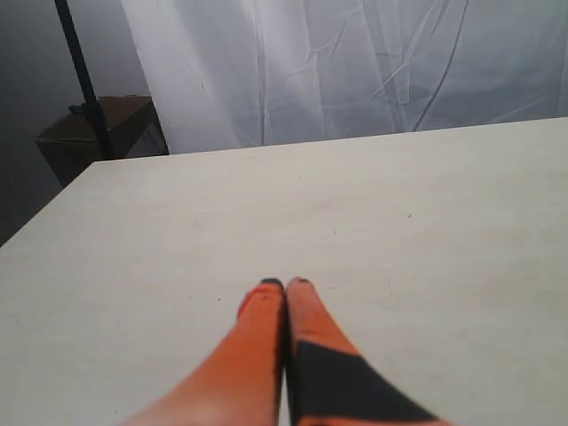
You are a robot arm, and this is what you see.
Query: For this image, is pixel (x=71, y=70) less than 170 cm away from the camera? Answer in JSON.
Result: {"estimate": true}
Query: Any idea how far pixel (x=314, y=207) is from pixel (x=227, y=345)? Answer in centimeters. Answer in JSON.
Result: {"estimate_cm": 44}
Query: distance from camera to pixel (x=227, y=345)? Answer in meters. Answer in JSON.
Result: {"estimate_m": 0.08}
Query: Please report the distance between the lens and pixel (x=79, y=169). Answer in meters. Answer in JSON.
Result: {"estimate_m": 0.90}
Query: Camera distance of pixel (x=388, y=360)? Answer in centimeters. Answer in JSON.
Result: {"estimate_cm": 32}
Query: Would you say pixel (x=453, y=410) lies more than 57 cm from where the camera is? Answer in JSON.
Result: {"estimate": false}
